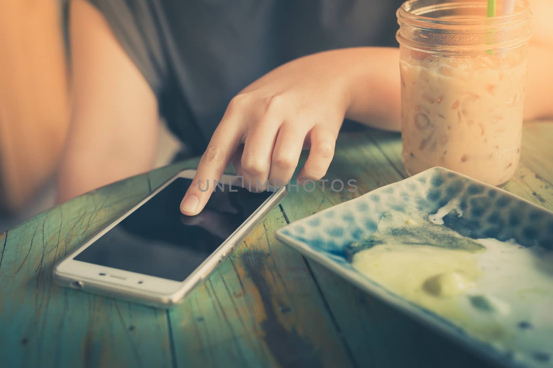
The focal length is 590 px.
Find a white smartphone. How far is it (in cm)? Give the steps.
Location: (166, 242)
Edge pixels: (63, 285), (284, 189)
Apparent size = √((284 − 63)² + (285 − 189)²) = 241 px
Actual size ≈ 14.0 cm
Depth = focal length × actual size / apparent size = 590 × 14.0 / 241 = 34.3 cm
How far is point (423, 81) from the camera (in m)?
0.36
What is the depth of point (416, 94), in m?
0.37
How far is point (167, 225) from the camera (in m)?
0.36
